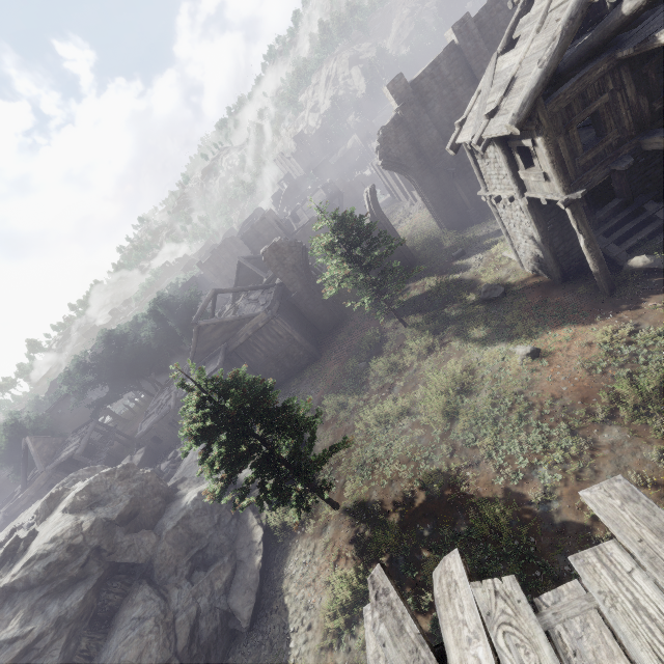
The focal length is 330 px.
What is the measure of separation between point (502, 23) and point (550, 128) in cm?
1832

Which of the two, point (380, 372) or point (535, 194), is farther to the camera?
point (380, 372)

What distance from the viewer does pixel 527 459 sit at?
32.6 ft

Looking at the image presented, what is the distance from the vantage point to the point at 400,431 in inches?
557

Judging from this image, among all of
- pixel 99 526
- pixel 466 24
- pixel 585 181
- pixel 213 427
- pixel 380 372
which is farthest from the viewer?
pixel 466 24

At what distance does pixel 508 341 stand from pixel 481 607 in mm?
12504

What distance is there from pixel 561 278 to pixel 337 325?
1655 centimetres

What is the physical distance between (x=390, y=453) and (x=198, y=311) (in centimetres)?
1787

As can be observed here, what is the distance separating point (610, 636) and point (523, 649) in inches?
28.1

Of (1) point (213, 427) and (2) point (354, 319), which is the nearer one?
(1) point (213, 427)

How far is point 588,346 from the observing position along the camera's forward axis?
456 inches

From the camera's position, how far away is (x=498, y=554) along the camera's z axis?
28.4 feet

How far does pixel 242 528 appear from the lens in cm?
1443

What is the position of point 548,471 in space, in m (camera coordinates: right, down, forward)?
(6.12, 3.95, 9.40)

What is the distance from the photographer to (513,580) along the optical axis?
348cm

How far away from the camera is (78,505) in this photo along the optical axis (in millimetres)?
13734

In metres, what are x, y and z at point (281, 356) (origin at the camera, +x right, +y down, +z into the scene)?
(-3.85, 1.87, 25.41)

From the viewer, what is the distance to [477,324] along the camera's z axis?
16062mm

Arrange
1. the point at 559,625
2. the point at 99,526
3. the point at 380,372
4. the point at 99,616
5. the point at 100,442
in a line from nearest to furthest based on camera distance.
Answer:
the point at 559,625 < the point at 99,616 < the point at 99,526 < the point at 380,372 < the point at 100,442

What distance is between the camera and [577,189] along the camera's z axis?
10.9 metres

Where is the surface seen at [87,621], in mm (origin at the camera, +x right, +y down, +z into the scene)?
(-8360, 9922, 11359)

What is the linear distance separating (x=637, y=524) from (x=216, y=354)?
25.2 meters
